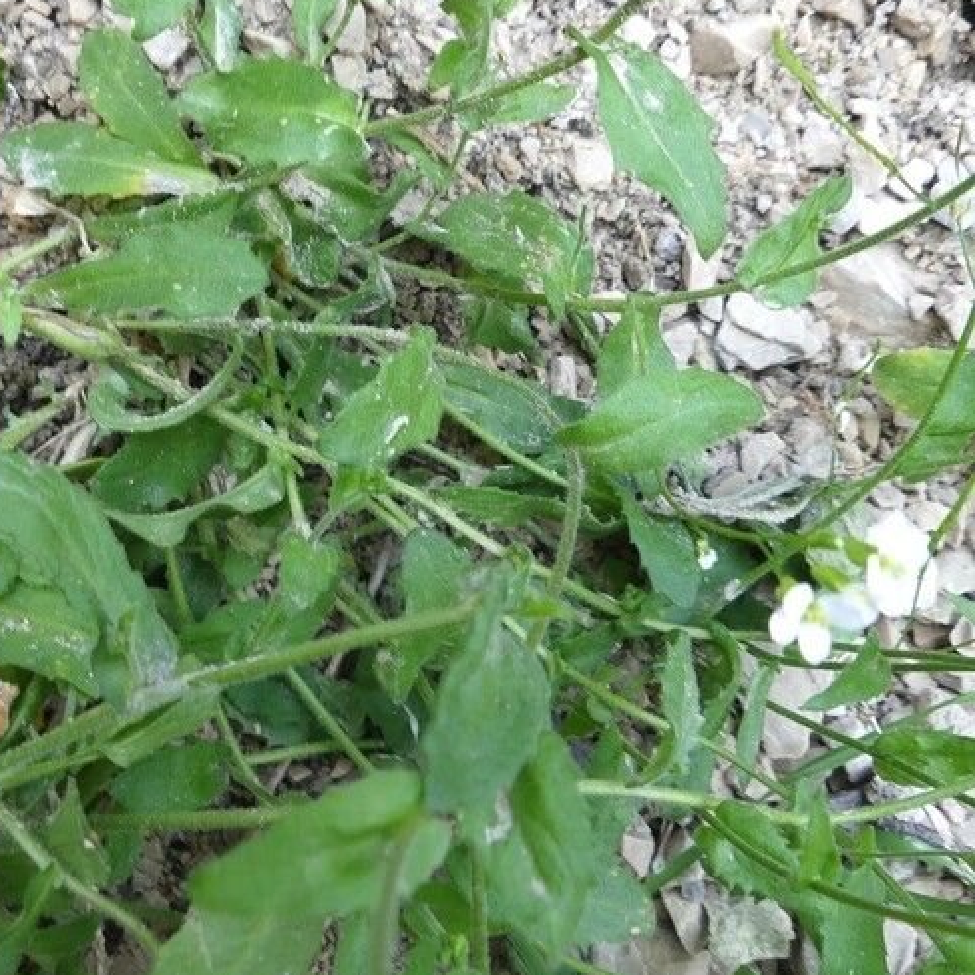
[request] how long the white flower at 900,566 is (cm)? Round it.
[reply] 1cm.
